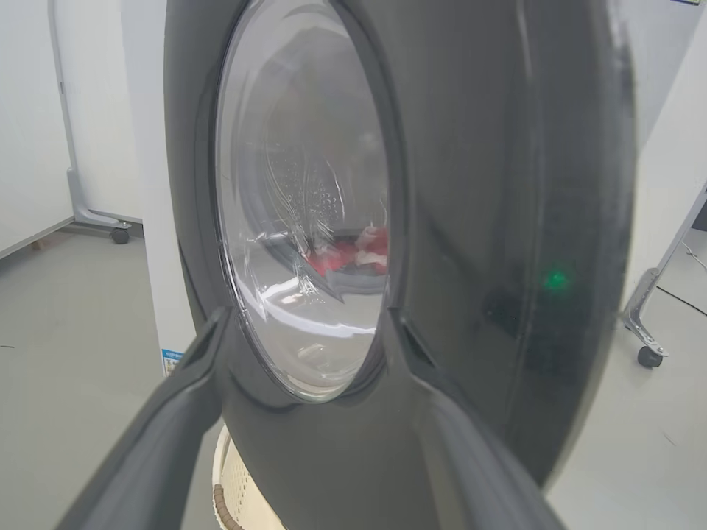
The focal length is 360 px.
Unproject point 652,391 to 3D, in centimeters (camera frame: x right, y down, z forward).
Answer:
(74.9, 31.9, 92.1)

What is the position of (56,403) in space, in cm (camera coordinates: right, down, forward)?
(-53.0, 24.9, 56.8)

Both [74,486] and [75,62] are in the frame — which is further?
[75,62]

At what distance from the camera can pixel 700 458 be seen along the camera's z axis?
0.736m

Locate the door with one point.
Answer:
[471, 221]

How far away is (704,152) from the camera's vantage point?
3.005 feet

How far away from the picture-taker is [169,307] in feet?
1.723

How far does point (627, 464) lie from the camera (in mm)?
693

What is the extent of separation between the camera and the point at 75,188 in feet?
3.540

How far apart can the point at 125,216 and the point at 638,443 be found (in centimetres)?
150.6

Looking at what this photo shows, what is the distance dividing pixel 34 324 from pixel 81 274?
0.242 m

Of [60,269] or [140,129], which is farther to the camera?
[60,269]

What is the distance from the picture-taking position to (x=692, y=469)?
707mm

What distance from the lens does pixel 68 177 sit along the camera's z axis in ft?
3.430

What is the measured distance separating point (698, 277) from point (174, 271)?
2.296 metres

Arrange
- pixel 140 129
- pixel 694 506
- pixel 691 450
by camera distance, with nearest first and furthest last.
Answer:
pixel 140 129 → pixel 694 506 → pixel 691 450

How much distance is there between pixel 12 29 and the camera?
760mm

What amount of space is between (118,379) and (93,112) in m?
0.815
